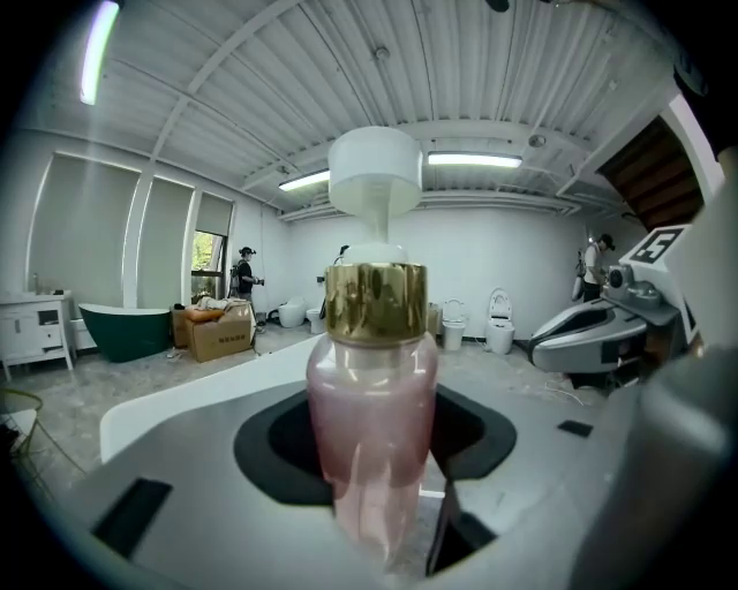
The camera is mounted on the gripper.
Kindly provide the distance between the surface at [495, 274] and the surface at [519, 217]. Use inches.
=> 47.9 in
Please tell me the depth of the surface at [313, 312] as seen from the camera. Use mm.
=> 2999 mm, roughly.
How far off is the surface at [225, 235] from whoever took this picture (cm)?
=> That's 265.0 cm.
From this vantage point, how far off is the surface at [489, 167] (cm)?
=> 204.5 cm or so.
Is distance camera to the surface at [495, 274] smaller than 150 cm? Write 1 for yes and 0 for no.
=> 0
